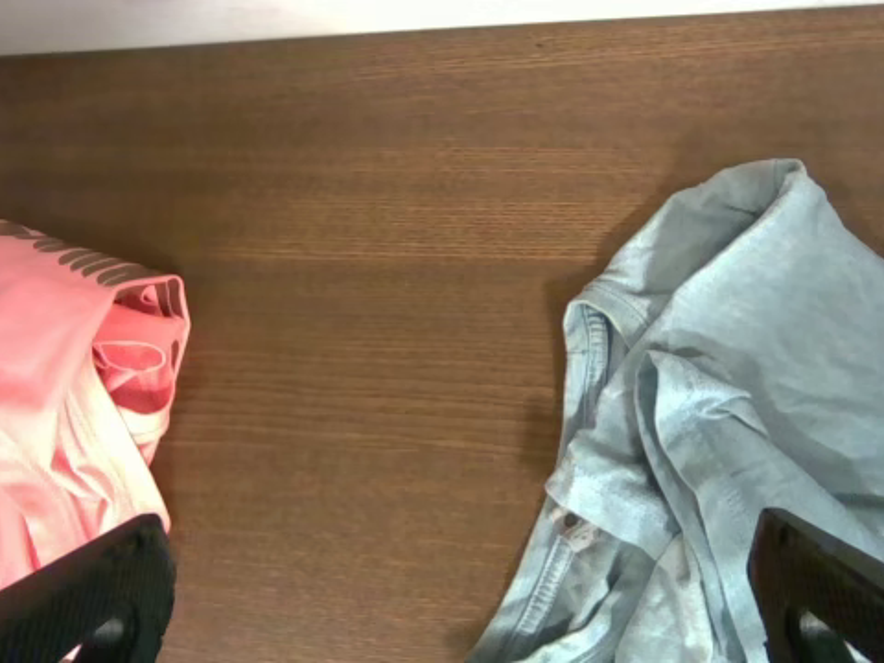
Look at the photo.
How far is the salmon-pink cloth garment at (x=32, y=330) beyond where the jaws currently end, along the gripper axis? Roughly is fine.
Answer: 187 mm.
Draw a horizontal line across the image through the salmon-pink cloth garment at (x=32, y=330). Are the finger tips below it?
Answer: Yes.
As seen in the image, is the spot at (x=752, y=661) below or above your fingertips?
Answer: Below.
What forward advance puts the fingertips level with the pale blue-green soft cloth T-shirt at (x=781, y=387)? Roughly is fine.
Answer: 173 mm.
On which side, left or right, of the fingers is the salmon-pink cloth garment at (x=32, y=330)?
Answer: Left.
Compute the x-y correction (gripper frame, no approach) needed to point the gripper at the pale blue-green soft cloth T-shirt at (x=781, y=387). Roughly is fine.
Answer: 151 mm to the right; 76 mm down.
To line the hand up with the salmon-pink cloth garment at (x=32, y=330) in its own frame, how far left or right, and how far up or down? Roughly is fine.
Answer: 210 mm to the left; 53 mm down.
